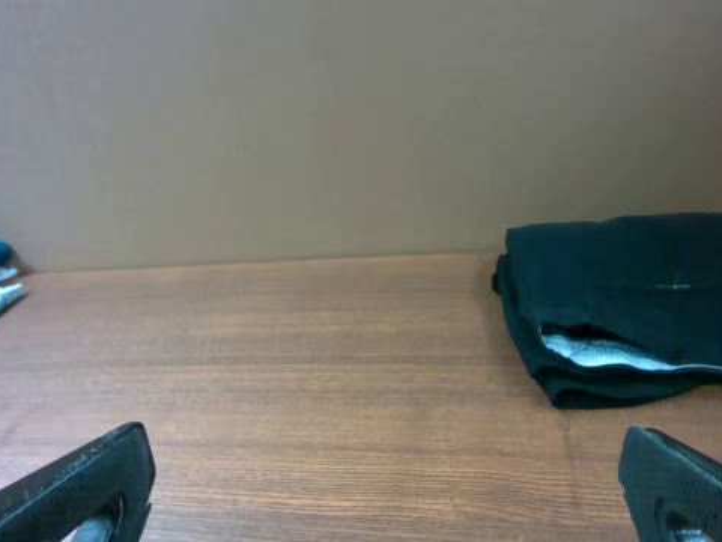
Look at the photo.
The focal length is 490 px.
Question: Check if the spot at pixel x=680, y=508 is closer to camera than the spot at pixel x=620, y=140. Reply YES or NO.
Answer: YES

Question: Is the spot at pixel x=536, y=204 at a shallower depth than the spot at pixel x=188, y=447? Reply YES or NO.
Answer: NO

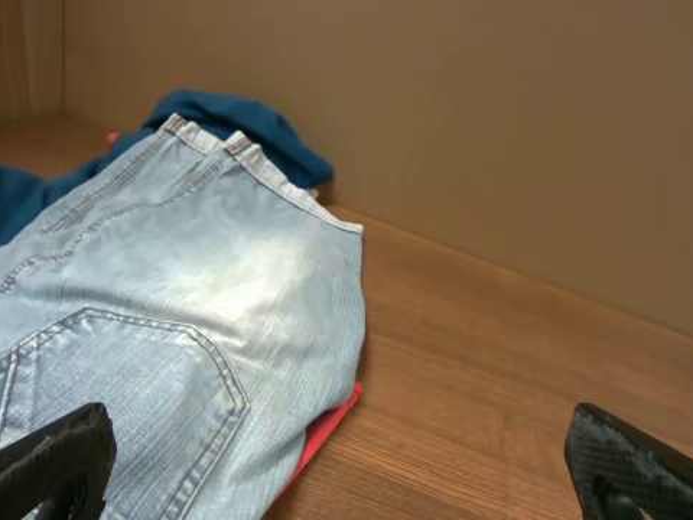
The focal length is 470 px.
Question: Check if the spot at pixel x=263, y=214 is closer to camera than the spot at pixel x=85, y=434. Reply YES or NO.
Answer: NO

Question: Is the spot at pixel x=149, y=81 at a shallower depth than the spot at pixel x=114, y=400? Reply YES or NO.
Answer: NO

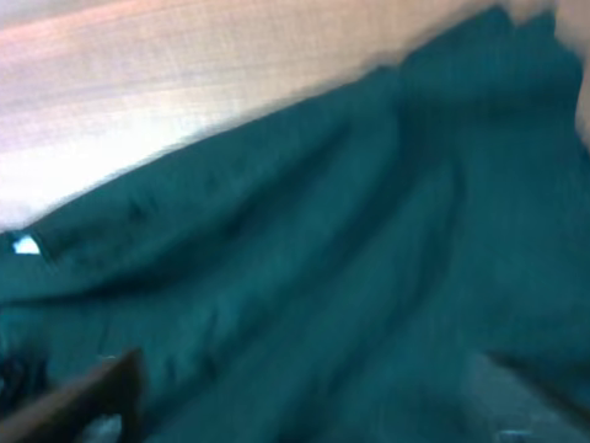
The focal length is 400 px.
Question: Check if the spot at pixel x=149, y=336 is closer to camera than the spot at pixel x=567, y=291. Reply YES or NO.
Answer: NO

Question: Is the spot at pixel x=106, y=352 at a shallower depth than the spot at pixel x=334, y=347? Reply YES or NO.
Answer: NO

